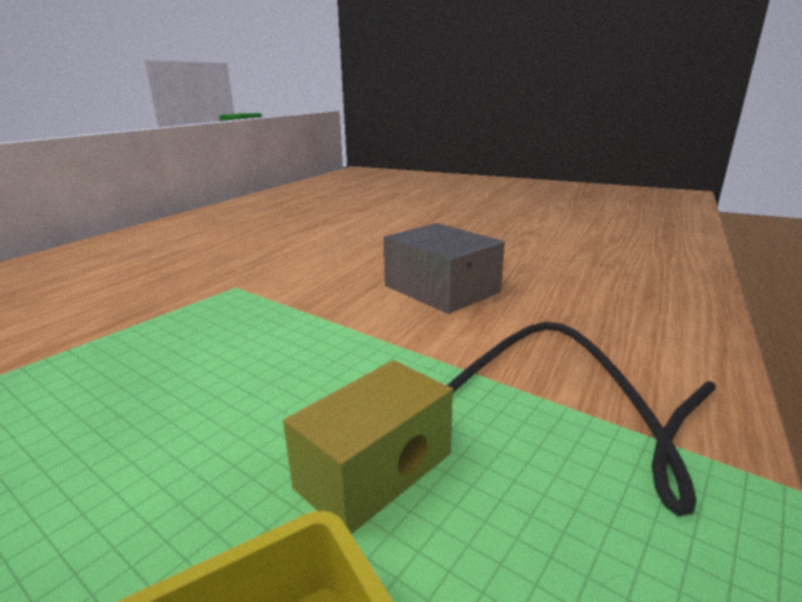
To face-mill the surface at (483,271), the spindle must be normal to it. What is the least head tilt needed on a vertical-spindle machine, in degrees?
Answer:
90°.
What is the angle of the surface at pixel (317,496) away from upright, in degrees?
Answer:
0°.
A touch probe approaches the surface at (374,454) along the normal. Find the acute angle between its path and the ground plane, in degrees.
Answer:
0°.
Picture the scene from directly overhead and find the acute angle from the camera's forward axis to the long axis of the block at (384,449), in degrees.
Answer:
44°.
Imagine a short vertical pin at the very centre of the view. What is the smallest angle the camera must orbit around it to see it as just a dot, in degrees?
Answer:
66°.
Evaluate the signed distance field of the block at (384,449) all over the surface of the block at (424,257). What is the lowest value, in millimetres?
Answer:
129mm.
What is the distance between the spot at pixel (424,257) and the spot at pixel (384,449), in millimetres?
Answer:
200mm.
